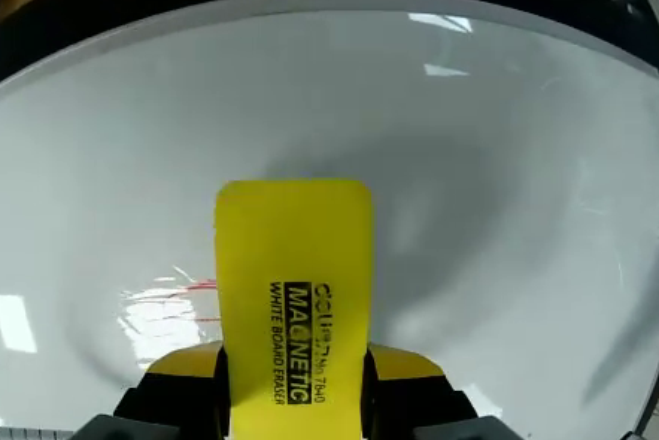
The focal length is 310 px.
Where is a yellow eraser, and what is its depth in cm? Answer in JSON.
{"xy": [292, 240], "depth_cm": 9.7}
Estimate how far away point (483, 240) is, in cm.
14.2
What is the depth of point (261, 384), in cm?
9.5
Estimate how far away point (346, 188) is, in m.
0.098
